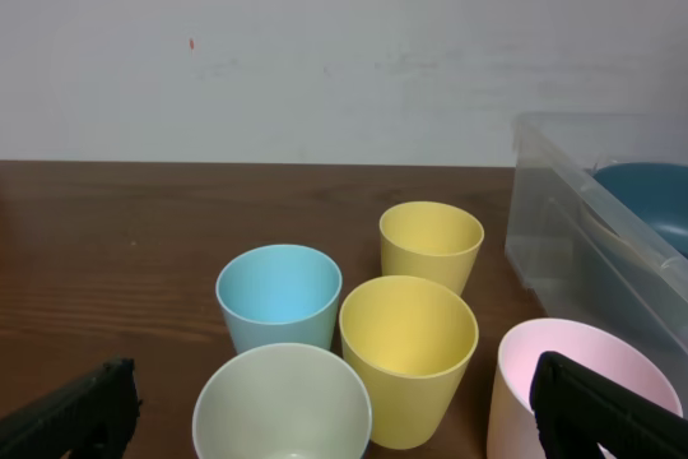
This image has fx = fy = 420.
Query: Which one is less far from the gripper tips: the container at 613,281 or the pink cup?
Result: Given the container at 613,281 and the pink cup, the closer one to the gripper is the pink cup.
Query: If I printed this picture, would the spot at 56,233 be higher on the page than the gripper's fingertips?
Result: Yes.
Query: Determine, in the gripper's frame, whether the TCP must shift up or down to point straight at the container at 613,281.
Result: In the gripper's own frame, the vertical direction toward the container at 613,281 is down.
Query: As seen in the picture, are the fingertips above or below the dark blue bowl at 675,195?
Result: In the picture, the fingertips are below the dark blue bowl at 675,195.
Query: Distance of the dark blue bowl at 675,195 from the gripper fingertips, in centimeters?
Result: The gap from the gripper tips to the dark blue bowl is around 42.7 cm.
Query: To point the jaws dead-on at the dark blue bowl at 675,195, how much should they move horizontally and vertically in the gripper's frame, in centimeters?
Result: The sideways and vertical offset from the gripper's axis to the dark blue bowl at 675,195 is 31.7 cm right and 6.3 cm down.
